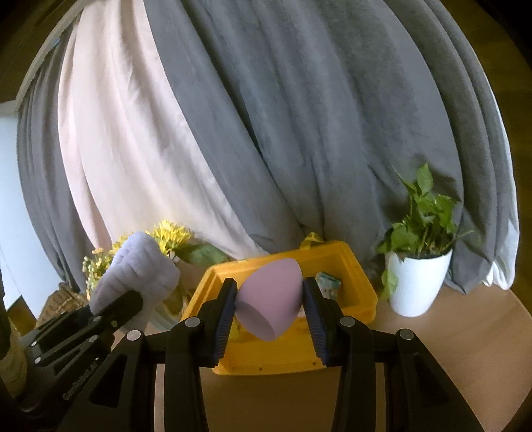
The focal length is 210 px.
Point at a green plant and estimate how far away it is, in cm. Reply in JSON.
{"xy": [417, 282], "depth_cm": 26.7}
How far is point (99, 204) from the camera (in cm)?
42.1
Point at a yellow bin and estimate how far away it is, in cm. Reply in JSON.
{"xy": [349, 266], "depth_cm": 32.3}
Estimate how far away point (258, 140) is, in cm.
36.5
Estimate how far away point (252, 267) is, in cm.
41.0
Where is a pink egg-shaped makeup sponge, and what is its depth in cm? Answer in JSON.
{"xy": [270, 299], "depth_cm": 9.6}
